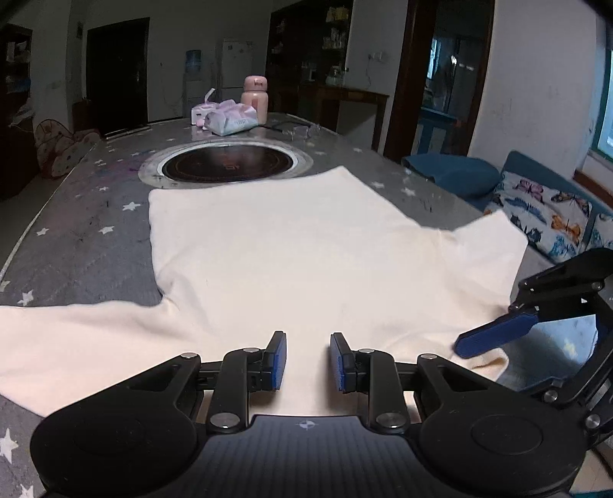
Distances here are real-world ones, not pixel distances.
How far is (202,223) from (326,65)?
3.613m

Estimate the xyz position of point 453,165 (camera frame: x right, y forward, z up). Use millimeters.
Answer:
(714, 1201, 510)

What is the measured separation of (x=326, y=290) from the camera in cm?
21.5

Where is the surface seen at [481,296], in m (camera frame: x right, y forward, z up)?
(0.157, 0.223, -0.025)

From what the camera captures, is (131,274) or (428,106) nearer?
(131,274)

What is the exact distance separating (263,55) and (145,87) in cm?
200.4

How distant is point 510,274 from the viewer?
0.263 meters

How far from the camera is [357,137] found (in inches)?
107.52

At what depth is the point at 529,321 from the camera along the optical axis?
12.8 centimetres

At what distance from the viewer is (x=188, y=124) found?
2.446ft

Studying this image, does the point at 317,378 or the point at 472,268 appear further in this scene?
the point at 472,268

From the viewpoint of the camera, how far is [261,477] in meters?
0.041

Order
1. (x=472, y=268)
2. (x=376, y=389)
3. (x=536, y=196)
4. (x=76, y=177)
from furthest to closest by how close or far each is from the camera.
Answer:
1. (x=536, y=196)
2. (x=76, y=177)
3. (x=472, y=268)
4. (x=376, y=389)

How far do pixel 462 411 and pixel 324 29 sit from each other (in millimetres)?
4035

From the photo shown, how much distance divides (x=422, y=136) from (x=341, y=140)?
2630 mm

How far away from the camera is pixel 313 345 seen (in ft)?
0.573

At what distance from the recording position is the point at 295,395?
144 millimetres
